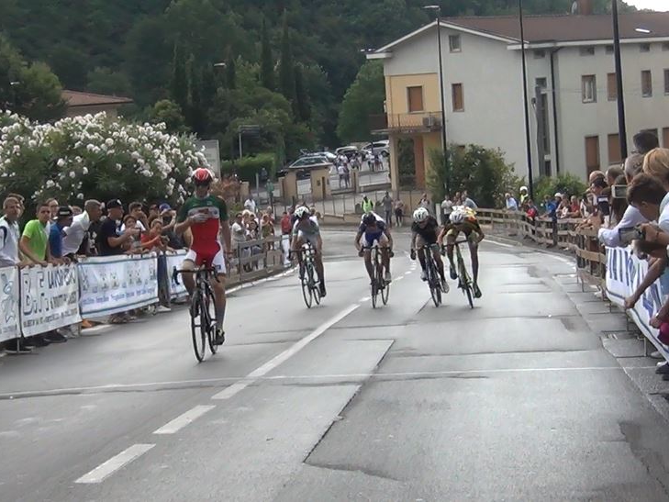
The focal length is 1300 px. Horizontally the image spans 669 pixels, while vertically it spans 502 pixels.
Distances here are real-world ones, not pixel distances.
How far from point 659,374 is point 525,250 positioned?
3656 centimetres

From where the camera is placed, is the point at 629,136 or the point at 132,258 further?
the point at 629,136

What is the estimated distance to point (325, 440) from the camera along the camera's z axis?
838 centimetres

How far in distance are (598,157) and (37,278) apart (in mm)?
63555

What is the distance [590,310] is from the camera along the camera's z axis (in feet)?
59.6

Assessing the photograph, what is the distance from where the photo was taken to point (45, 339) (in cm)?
1724

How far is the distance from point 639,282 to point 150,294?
39.8 feet

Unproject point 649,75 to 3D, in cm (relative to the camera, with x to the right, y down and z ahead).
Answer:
(1888, -1052, 7853)

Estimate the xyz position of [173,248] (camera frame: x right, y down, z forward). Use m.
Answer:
(-3.23, -0.06, 26.16)

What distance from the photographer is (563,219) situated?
3501 centimetres

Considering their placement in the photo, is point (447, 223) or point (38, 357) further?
point (447, 223)

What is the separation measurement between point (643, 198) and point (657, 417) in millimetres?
1550

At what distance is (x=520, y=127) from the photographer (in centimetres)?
7605

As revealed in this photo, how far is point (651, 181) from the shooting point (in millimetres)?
9259

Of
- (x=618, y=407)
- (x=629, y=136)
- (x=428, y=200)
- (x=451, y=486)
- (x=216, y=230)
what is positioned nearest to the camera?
(x=451, y=486)

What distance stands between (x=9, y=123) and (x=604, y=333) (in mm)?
50733

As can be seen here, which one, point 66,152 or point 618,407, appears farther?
point 66,152

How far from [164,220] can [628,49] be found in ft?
187

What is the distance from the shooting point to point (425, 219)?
801 inches

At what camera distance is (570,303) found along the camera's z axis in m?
19.7

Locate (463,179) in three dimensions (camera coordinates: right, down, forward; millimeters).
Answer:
(6904, -3820, 69656)

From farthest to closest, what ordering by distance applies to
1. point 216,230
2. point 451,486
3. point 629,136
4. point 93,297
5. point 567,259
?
point 629,136 > point 567,259 > point 93,297 > point 216,230 > point 451,486

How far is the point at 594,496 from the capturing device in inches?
263
